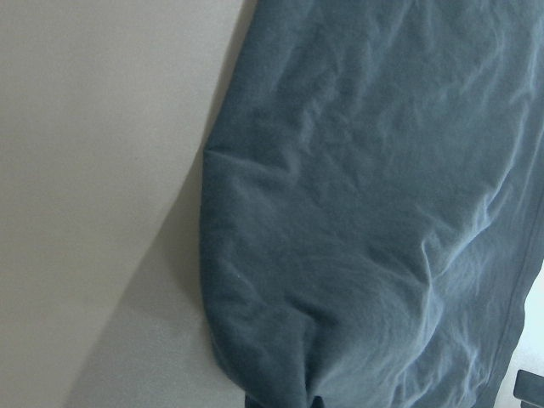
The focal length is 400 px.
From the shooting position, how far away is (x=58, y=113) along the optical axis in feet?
0.52

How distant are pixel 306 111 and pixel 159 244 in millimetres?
108

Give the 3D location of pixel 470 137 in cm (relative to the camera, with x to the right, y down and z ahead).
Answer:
(15.5, -5.4, 30.9)

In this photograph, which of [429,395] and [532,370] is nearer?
[429,395]

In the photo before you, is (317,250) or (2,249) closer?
(2,249)

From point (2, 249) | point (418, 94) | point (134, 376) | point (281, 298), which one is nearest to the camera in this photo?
point (2, 249)

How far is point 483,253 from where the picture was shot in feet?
1.07

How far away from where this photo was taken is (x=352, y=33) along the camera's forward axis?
236 mm

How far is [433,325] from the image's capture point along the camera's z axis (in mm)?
294

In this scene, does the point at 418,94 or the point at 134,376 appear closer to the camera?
the point at 134,376

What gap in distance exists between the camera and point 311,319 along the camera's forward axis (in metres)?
0.22

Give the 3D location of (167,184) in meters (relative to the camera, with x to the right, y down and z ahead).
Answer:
(-0.049, -0.010, 0.185)

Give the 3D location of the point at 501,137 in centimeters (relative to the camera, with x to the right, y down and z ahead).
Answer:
(19.2, -5.8, 33.0)

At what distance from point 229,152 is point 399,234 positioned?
13.5 centimetres

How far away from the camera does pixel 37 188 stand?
0.16 metres

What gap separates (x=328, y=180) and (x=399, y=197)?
0.211ft

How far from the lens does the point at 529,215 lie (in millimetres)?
362

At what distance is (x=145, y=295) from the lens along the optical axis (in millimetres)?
184

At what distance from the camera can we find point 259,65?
0.20 m

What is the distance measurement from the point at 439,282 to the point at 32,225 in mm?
265

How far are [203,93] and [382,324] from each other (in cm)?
16.6

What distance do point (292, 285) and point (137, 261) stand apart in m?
0.09

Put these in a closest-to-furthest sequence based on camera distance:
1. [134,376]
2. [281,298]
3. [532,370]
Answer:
[134,376] < [281,298] < [532,370]
